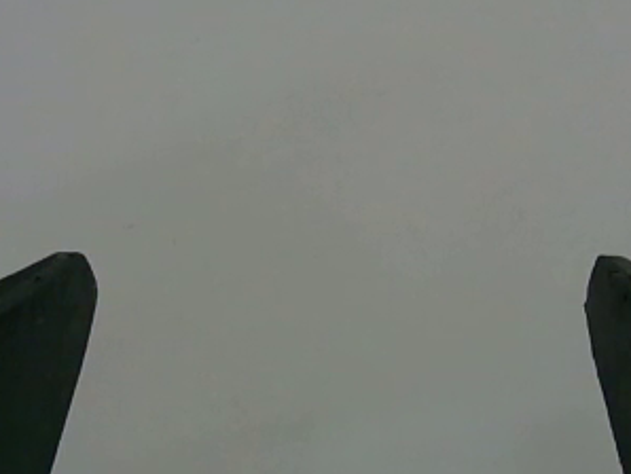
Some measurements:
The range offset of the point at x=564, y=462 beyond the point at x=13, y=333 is 16.7cm.
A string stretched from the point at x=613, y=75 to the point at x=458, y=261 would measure 9.4cm.
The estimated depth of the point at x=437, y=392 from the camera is 31.4cm.
